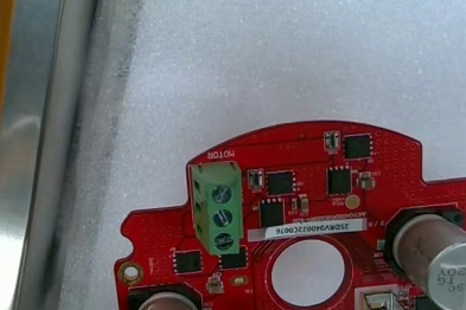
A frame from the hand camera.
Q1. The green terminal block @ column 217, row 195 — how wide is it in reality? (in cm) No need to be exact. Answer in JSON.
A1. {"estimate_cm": 1}

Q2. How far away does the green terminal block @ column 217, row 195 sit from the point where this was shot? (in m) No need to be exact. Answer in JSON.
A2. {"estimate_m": 0.10}

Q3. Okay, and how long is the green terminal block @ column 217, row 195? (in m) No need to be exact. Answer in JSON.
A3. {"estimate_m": 0.02}

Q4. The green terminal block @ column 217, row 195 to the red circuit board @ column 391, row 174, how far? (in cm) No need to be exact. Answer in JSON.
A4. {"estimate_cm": 4}

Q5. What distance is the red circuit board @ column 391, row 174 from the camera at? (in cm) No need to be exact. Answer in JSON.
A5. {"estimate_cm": 11}

